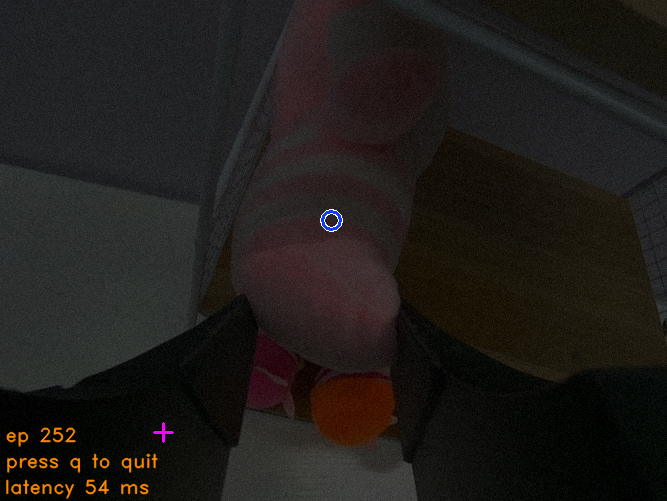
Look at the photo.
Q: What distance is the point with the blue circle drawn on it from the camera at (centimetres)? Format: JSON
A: {"value_cm": 12.5}
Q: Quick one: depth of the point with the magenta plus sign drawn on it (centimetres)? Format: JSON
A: {"value_cm": 7.0}
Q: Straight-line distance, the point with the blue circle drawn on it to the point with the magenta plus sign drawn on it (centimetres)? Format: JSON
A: {"value_cm": 7.4}
